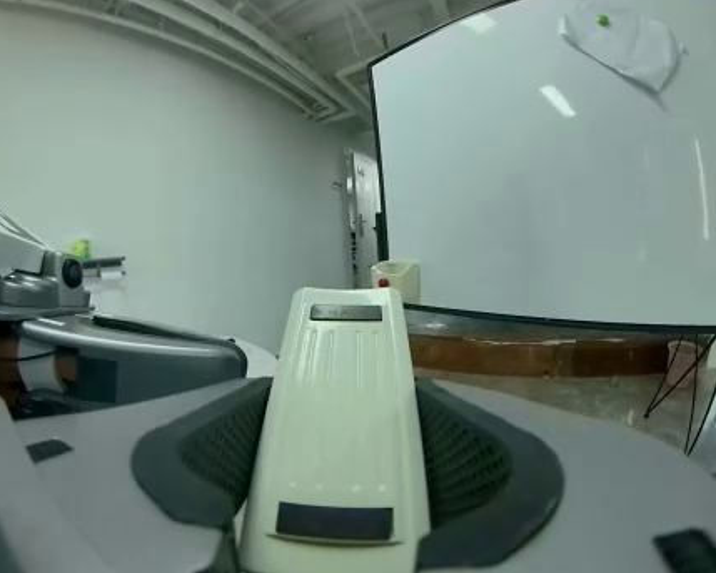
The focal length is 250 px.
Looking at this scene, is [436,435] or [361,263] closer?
[436,435]

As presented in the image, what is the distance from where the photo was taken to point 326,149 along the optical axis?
285.1cm

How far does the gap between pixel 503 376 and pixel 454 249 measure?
153.4cm

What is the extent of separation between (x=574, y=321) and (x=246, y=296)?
202.8cm

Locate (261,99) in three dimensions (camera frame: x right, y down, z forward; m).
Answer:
(-0.908, -1.750, 1.902)

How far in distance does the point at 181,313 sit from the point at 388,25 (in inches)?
112.14

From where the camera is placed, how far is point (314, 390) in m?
0.086

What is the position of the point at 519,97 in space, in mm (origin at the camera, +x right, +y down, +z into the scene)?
(427, -468, 485)

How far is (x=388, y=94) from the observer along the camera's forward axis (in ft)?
2.387

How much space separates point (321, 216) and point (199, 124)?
1.618 metres

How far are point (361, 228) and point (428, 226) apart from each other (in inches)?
113.47

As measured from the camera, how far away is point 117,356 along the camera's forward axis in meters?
0.077

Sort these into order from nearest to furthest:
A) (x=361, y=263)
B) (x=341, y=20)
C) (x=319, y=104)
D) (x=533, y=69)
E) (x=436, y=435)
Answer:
1. (x=436, y=435)
2. (x=533, y=69)
3. (x=341, y=20)
4. (x=319, y=104)
5. (x=361, y=263)

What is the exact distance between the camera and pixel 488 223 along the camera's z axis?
0.629 meters

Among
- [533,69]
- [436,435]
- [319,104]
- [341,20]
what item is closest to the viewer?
[436,435]

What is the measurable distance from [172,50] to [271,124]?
3.587 feet

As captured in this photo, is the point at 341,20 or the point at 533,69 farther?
the point at 341,20

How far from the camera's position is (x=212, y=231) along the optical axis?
1.654 metres

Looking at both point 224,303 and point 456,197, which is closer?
point 456,197

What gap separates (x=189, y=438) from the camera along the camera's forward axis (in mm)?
50

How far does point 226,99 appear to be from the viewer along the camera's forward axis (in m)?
1.585

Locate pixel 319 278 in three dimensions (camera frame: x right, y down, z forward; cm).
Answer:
(-43.1, -9.0, 282.7)

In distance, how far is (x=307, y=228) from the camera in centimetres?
261.3
